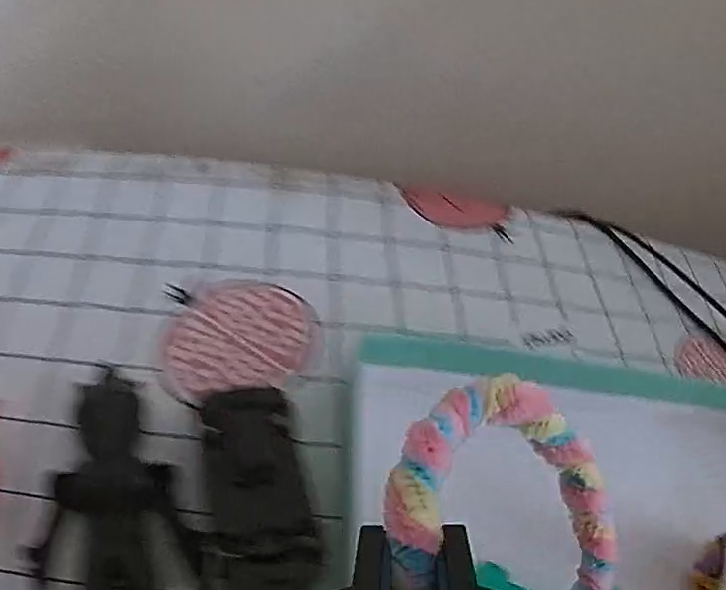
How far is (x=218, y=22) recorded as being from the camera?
0.345 meters

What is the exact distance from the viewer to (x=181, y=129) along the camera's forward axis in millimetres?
395

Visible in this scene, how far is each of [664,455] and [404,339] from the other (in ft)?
0.439

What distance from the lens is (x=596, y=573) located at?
115mm

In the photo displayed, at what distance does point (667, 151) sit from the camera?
0.410 m

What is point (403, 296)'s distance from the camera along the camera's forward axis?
0.285 meters

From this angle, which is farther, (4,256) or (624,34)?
(624,34)

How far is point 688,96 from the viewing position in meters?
0.378

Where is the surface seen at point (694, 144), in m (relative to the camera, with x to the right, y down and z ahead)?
(0.247, -0.123, 0.404)

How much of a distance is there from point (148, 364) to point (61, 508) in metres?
0.079

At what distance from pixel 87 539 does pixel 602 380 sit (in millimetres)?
208

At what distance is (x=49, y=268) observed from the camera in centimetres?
25.3

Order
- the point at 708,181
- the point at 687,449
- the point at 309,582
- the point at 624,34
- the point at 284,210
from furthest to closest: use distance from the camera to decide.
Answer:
the point at 708,181 > the point at 624,34 > the point at 284,210 > the point at 687,449 > the point at 309,582

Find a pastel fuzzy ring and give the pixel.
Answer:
(566, 462)

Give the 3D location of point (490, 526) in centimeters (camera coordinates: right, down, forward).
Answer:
(4.6, 8.3, 20.6)

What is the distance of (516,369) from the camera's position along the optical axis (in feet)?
0.787

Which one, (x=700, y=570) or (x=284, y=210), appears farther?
(x=284, y=210)

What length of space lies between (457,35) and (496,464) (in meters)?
0.267
